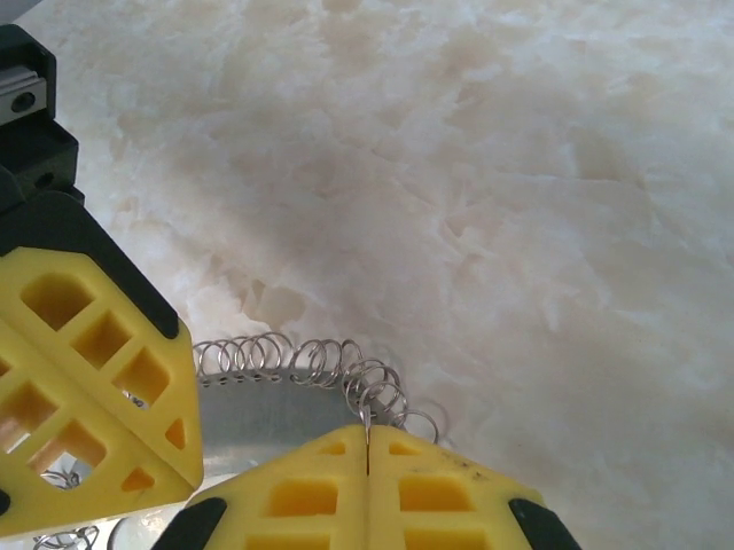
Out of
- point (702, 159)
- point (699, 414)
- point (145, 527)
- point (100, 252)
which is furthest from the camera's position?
point (702, 159)

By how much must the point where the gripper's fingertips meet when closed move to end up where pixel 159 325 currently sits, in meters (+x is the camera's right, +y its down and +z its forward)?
(-0.048, -0.025, 0.010)

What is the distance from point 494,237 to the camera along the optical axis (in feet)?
0.79

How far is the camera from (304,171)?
0.960ft

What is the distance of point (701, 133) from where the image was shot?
241mm

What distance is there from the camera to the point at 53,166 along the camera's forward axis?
11.8cm

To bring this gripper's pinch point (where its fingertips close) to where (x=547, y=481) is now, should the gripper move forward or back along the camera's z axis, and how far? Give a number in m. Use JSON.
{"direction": "forward", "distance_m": 0.090}

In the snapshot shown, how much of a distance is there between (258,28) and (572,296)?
1.108 ft

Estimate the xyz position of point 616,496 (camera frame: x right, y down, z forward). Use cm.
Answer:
(9.8, 8.6, 17.6)

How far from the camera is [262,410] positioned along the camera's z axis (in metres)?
0.22

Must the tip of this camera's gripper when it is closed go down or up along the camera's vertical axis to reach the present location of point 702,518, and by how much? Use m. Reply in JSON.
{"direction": "down", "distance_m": 0.054}

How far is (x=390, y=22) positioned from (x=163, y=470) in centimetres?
35.2

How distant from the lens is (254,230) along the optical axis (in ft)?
0.92

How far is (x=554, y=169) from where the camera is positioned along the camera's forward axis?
0.25 metres

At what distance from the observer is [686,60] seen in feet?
0.87

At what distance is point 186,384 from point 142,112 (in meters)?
0.34

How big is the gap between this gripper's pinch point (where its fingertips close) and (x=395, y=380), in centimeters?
12.5

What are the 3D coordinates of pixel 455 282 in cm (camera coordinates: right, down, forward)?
(4.6, 0.1, 23.4)

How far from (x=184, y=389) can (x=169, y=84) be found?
35.1cm

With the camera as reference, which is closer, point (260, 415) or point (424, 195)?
point (260, 415)

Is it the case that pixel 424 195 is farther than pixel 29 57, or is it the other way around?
pixel 424 195

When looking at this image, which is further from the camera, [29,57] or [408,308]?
[408,308]

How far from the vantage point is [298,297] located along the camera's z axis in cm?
25.0

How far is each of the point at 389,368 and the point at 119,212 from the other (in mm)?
226

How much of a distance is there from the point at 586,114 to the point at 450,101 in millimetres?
83

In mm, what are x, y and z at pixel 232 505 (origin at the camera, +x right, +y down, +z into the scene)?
(-19, 32, 63)

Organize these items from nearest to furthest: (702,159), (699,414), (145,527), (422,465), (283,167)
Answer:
(422,465), (699,414), (145,527), (702,159), (283,167)
